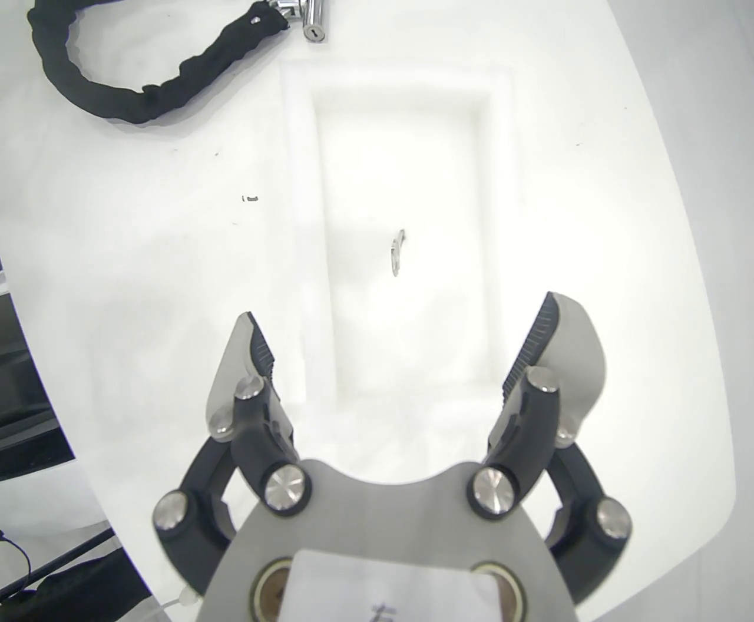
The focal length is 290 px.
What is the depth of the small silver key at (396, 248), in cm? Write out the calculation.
Real size ≈ 3.3 cm
Edges: (392, 273), (400, 229)
Apparent size = √((400 - 392)² + (273 - 229)²) = 45 px
Depth = focal length × real size / apparent size = 290 × 3.3 / 45 = 21.3 cm
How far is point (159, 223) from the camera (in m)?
0.204
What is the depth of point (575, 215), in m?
0.239
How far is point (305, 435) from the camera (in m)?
0.219
